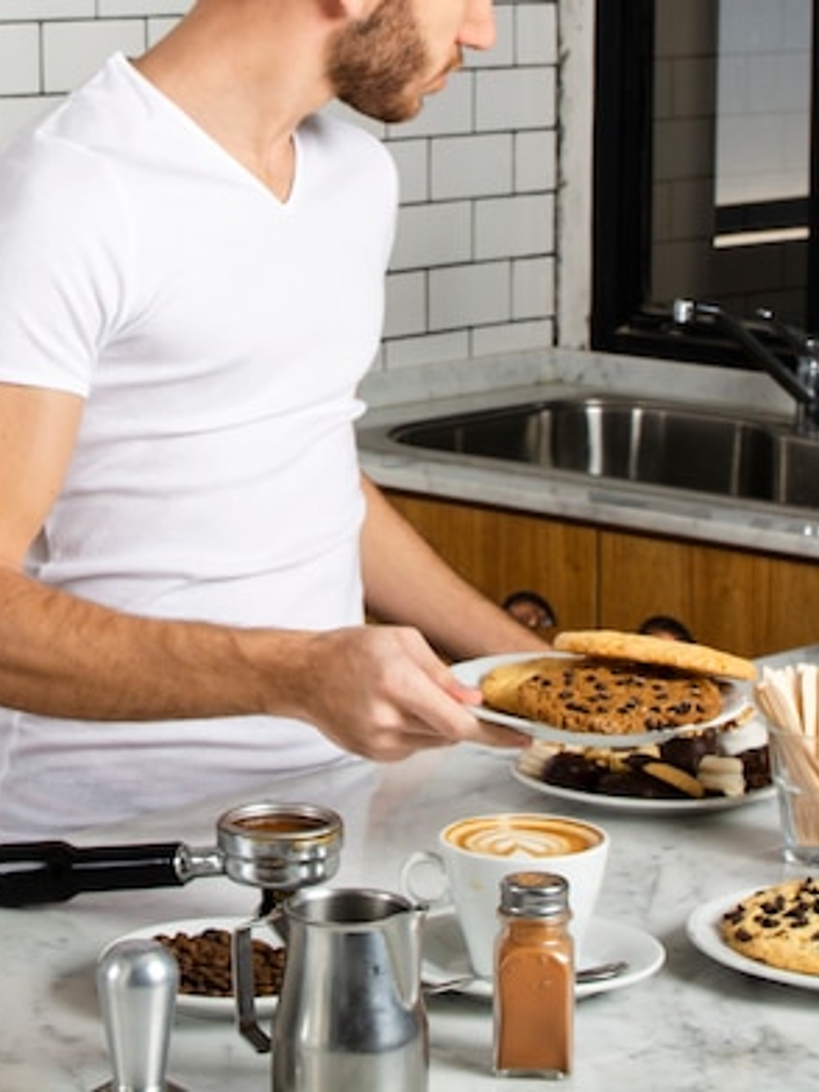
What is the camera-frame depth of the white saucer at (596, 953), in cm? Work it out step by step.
Edges: (421, 951), (665, 961)
Physical size across the view: about 17.0 cm
Size in the image = sqrt((665 - 421)^2 + (961 - 951)^2) = 244 px
Focal length: about 2840 px
Depth = focal length * physical size / size in the image = 2840 * 17.0 / 244 = 197.9 cm
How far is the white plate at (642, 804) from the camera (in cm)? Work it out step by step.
Edges: (512, 776), (775, 796)
Physical size across the view: about 22.1 cm
Size in the image = sqrt((775 - 512)^2 + (796 - 776)^2) = 264 px
Depth = focal length * physical size / size in the image = 2840 * 22.1 / 264 = 237.7 cm
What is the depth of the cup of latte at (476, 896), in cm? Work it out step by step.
Edges: (399, 883), (603, 883)
Physical size across the view: about 14.0 cm
Size in the image = 603 - 399 = 204 px
Depth = focal length * physical size / size in the image = 2840 * 14.0 / 204 = 194.9 cm
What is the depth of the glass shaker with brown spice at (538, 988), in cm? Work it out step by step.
Edges: (534, 871), (533, 1077)
Physical size across the view: about 12.9 cm
Size in the image = sqrt((534 - 533)^2 + (1077 - 871)^2) = 206 px
Depth = focal length * physical size / size in the image = 2840 * 12.9 / 206 = 177.8 cm
